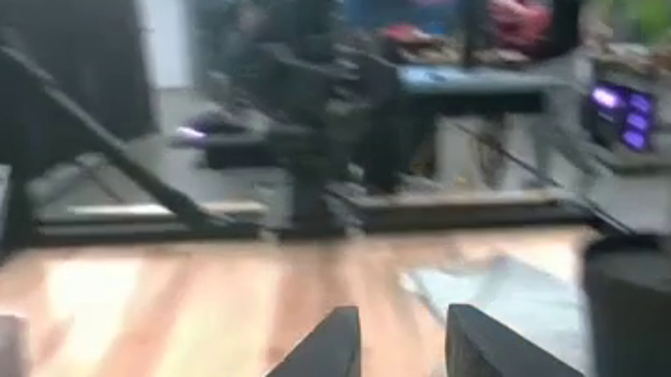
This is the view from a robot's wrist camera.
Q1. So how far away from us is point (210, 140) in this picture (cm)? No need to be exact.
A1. about 110 cm

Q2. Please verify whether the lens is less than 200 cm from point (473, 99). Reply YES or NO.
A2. YES

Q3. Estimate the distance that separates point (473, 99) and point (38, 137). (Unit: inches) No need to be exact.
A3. about 31 in

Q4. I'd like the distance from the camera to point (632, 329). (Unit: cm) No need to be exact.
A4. about 37 cm

